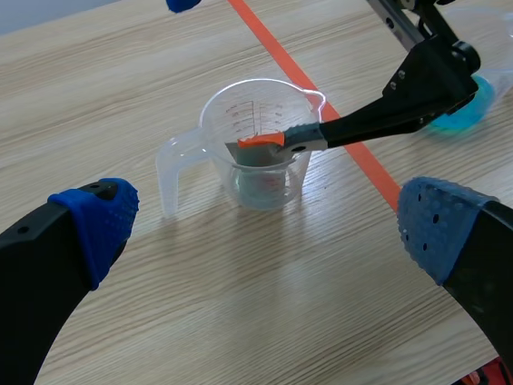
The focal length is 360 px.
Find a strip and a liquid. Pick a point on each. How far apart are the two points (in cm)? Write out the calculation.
Strip: pixel (365, 159), depth: about 35.2 cm
Liquid: pixel (474, 112), depth: about 33.9 cm
Offset across the image: about 11.1 cm
Depth offset = 35.2 - 33.9 = 1.3 cm
Total distance = sqrt(offset across the image^2 + depth offset^2) = sqrt(11.1^2 + 1.3^2) = 11.2 cm
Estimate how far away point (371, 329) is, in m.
0.267
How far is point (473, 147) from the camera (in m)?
0.352
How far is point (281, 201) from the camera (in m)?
0.321
